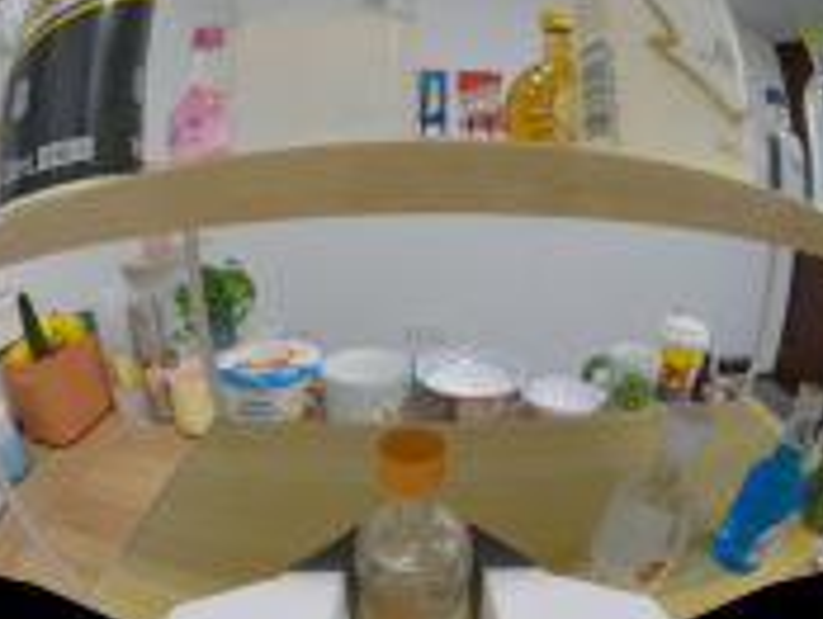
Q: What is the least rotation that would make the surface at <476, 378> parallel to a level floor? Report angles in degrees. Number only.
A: 18
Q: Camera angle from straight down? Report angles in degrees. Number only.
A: 75
